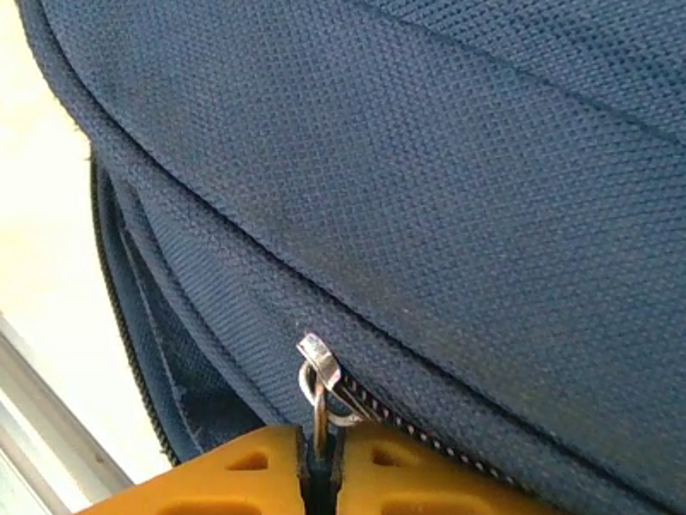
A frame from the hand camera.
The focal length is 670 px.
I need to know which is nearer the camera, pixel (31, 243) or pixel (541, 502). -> Pixel (541, 502) is in front.
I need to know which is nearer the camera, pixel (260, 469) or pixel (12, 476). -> Pixel (260, 469) is in front.
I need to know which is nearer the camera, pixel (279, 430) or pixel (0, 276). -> Pixel (279, 430) is in front.
